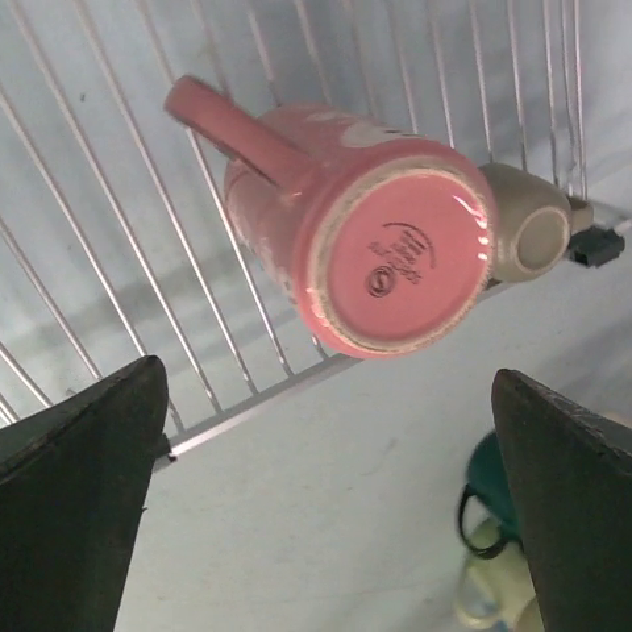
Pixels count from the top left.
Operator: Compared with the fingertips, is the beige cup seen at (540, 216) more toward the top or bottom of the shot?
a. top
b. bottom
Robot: a
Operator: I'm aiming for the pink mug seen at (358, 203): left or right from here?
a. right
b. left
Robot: a
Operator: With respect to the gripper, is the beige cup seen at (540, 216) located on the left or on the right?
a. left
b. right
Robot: b
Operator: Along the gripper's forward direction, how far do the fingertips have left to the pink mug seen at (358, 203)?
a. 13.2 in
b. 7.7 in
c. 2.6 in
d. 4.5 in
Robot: c
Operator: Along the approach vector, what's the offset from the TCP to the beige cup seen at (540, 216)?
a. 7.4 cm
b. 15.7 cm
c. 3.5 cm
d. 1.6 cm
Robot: b
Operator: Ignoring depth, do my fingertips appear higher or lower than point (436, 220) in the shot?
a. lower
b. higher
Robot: a
